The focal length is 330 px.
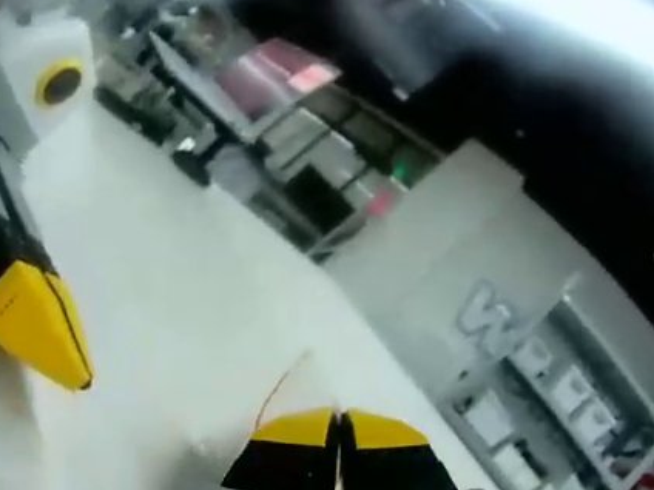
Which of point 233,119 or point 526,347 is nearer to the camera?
point 233,119

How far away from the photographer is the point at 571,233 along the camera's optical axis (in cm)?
255.9

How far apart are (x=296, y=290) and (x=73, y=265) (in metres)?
0.509

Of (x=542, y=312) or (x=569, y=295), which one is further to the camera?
(x=569, y=295)

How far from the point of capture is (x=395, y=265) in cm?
288.0

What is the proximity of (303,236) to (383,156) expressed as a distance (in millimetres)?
1762

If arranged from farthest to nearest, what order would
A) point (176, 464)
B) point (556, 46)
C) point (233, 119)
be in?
point (556, 46), point (233, 119), point (176, 464)

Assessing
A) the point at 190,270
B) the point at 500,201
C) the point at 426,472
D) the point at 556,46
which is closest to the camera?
the point at 426,472

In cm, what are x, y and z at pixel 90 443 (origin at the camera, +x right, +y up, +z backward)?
(-10.9, -8.9, -10.0)

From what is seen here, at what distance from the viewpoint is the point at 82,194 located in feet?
0.737

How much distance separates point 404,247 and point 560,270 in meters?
1.522

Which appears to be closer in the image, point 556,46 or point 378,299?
point 556,46

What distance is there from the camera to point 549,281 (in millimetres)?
2456

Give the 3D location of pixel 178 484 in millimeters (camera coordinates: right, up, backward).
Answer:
(-78, -123, -123)

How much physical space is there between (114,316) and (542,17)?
8.263 feet

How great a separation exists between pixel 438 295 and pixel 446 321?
24.3 cm

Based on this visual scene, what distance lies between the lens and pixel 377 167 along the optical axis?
393.0 cm

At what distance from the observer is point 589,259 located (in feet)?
7.807

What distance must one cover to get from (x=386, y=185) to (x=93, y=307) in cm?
381.1

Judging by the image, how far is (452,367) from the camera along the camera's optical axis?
2.477m

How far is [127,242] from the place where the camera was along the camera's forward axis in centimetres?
25.0

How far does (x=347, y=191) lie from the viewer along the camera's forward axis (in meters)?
3.944

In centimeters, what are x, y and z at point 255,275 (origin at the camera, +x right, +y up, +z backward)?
(-11.1, -4.6, -50.0)
